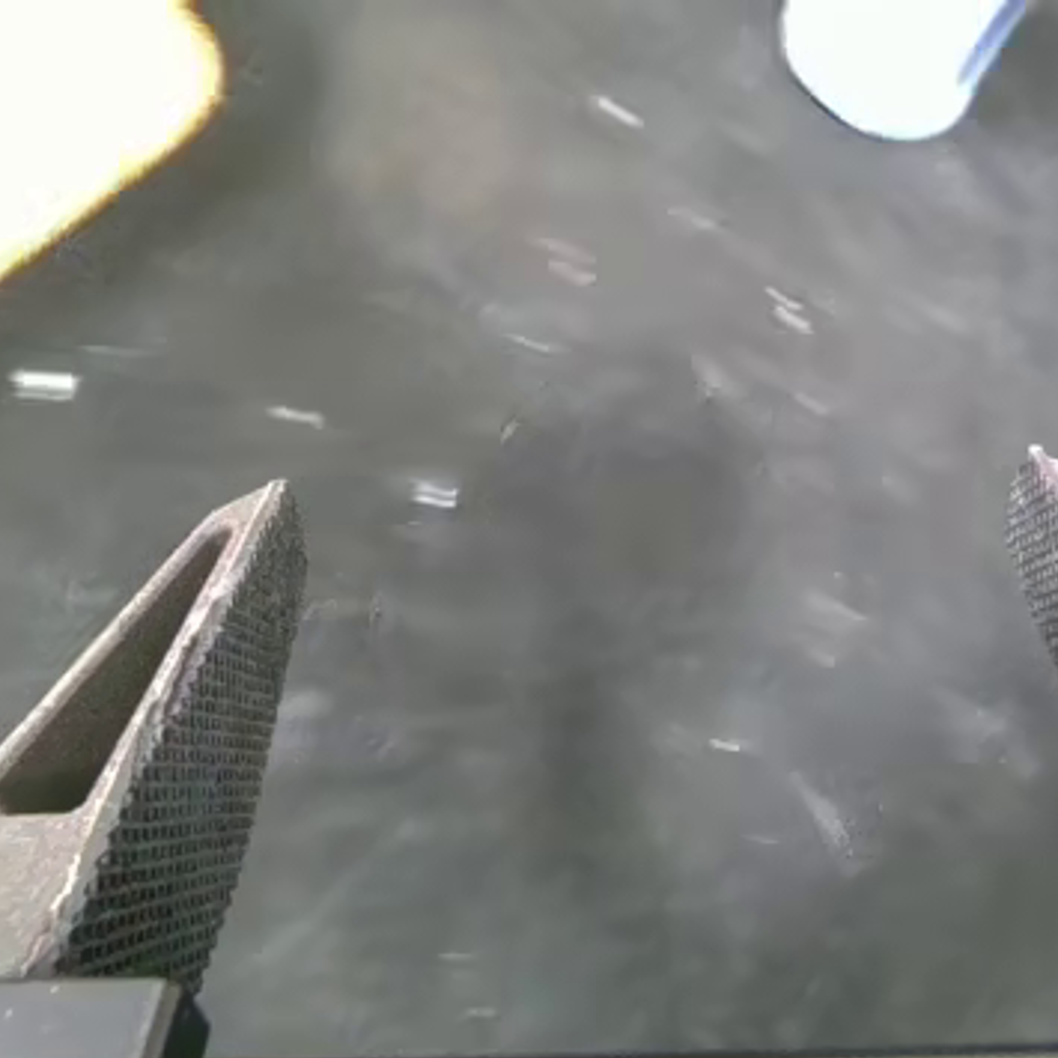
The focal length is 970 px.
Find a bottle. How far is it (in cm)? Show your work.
Location: (895, 61)
Endpoints: (788, 70), (987, 70)
Span in pixels = 987 − 788 = 199 px
Real span ≈ 5.3 cm
Depth = focal length × real span / span in pixels = 970 × 5.3 / 199 = 25.8 cm
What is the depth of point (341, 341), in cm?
22.8
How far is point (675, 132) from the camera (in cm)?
25.8
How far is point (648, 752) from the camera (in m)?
0.209
